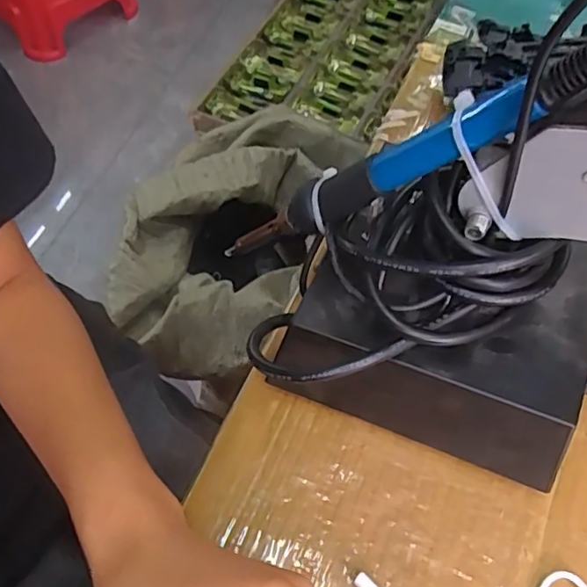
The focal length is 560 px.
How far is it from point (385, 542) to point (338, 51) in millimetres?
1199

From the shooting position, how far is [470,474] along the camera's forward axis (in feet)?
0.846

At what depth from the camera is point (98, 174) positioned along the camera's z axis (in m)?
1.477

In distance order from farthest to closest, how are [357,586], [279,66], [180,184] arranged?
[279,66], [180,184], [357,586]

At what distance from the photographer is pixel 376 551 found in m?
0.238

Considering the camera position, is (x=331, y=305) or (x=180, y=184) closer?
(x=331, y=305)

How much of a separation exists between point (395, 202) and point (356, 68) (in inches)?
43.06

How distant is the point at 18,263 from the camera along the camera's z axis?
33.2 cm

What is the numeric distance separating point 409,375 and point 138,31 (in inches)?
69.28

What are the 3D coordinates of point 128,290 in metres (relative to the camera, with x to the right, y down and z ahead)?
(-0.225, -0.001, 0.770)

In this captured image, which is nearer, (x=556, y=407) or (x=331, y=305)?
(x=556, y=407)

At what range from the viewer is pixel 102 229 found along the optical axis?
140.6cm

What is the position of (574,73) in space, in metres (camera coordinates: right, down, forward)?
(0.078, -0.059, 0.173)

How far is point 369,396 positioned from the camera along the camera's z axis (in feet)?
0.832

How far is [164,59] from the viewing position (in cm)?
172.4

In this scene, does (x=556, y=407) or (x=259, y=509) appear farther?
(x=259, y=509)

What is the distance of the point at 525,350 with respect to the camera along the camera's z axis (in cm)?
23.5

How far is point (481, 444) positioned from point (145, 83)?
161.2cm

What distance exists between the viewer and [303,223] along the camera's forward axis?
265 millimetres

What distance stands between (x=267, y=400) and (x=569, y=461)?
149 mm

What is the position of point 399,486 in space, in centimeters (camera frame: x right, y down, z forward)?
(5.0, 9.1, 25.5)

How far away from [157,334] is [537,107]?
0.619 m

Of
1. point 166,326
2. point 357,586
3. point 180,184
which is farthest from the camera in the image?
point 180,184
